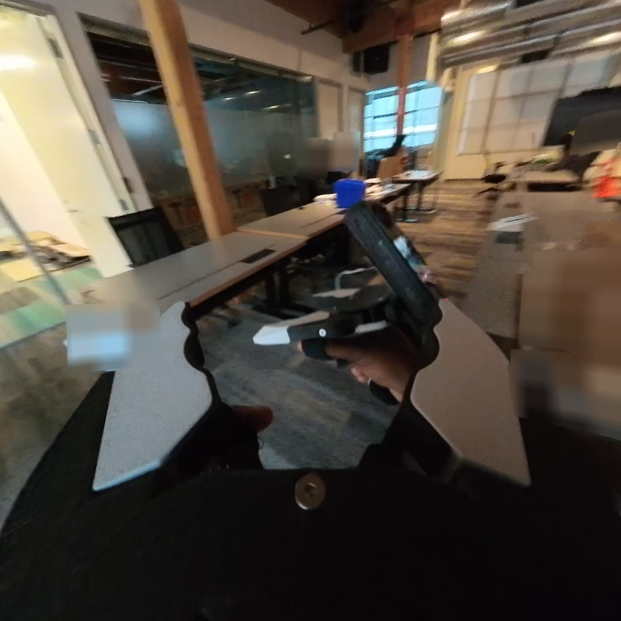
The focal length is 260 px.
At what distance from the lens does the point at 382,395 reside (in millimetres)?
275

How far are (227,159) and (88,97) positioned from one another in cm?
174.5

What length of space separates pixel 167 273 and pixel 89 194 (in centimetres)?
234.4

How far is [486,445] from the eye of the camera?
0.060m

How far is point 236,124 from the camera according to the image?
3.851 meters

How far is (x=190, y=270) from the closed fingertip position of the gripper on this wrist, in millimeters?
1640

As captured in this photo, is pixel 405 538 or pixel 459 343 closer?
pixel 405 538

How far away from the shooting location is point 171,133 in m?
3.088

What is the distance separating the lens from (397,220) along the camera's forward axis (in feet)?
15.592

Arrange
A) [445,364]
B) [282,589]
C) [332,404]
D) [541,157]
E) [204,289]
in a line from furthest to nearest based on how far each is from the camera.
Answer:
1. [541,157]
2. [332,404]
3. [204,289]
4. [445,364]
5. [282,589]

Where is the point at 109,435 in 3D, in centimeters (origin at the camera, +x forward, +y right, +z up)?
(6.4, -4.9, -3.1)

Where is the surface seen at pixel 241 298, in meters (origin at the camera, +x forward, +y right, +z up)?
(2.703, -0.716, 0.122)

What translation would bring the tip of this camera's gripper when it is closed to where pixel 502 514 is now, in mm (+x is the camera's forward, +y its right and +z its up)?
(-95, 36, -47)

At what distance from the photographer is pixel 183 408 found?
0.070 meters

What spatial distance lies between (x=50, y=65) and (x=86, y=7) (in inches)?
22.33

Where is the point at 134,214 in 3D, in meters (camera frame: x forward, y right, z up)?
(2.001, -1.355, 0.739)

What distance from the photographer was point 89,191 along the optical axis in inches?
113.92

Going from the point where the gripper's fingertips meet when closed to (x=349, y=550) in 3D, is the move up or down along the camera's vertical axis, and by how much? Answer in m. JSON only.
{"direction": "down", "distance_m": 0.048}

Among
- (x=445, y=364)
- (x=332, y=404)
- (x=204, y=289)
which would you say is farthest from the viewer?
(x=332, y=404)

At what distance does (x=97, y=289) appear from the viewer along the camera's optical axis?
1.449m

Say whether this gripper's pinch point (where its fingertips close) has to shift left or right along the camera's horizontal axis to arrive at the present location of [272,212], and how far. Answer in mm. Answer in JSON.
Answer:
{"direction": "left", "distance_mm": 385}

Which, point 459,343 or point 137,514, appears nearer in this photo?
point 137,514

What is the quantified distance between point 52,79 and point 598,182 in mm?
7241

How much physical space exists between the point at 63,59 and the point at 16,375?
8.860ft

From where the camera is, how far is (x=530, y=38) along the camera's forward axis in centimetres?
468.5

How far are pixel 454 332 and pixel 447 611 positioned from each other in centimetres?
7.6

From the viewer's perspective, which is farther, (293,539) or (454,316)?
(454,316)
